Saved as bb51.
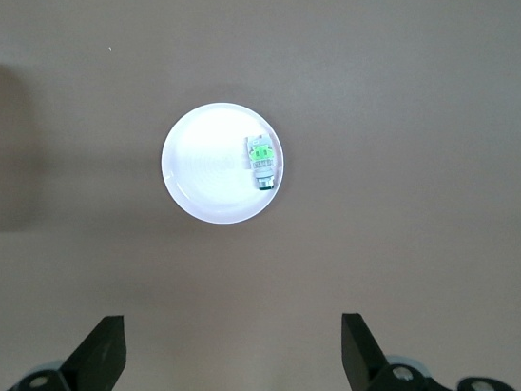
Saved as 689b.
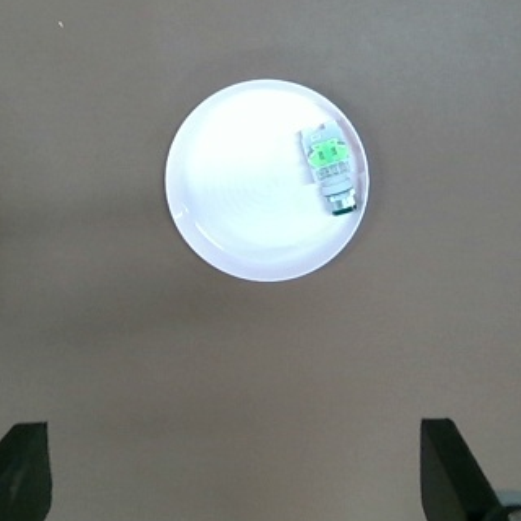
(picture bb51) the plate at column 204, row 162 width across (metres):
0.184
